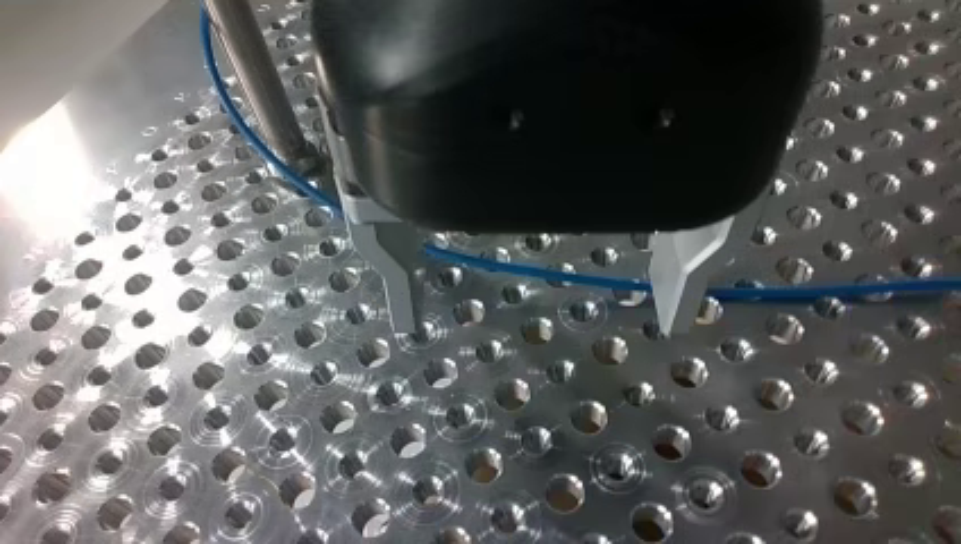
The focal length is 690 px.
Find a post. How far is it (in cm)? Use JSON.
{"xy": [261, 87], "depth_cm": 20.1}
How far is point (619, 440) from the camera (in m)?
0.165
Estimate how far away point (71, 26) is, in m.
0.304
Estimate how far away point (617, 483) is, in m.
0.159
